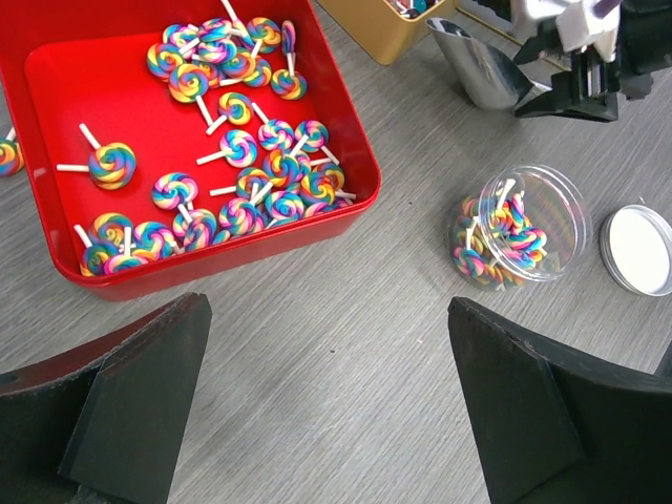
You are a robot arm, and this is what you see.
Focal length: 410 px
[request] Which way should I slide the picture under the crop box to centre the metal lid, left or right?
[reply] left
[request] To drop the metal lid out of the shot soonest, which way should the camera pan, left or right?
[reply] left
